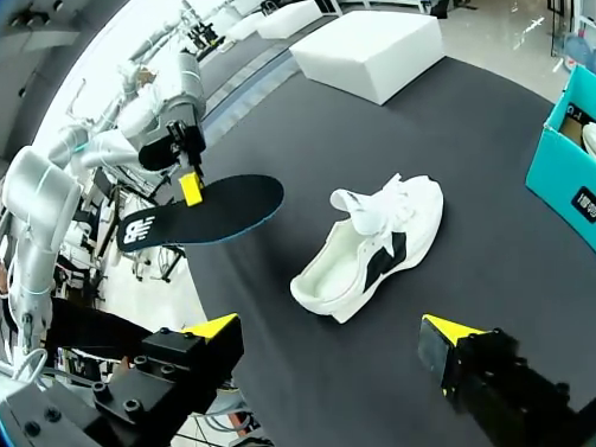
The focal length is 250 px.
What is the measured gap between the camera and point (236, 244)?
59.9 centimetres

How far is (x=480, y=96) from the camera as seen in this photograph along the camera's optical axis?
41.8cm

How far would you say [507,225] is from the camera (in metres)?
0.30

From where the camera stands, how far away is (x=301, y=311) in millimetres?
438

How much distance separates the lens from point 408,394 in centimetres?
28.5

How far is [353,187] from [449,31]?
271.6cm

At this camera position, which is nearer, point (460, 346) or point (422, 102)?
point (460, 346)

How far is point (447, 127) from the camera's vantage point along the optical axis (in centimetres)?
43.5

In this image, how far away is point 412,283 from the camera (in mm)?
358

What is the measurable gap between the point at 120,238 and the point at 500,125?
73.1 centimetres

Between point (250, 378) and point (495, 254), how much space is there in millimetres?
510

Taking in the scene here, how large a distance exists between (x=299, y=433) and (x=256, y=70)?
143.0cm

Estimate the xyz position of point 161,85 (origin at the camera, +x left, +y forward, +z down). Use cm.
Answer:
(27.1, 37.4, -26.0)

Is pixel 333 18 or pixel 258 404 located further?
pixel 333 18

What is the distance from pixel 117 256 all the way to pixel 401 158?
2720mm

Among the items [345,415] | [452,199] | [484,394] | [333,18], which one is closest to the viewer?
[484,394]

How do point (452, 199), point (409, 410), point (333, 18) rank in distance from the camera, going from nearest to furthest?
point (409, 410) → point (452, 199) → point (333, 18)

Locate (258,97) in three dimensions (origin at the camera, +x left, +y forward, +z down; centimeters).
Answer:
(17.0, 90.6, -50.3)

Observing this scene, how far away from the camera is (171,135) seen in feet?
1.04

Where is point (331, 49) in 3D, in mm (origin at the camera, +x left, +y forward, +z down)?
(-71, 539, -463)

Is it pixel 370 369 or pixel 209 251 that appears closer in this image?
pixel 370 369

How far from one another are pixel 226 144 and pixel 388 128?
583mm

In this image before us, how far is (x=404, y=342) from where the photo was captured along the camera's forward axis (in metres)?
0.33
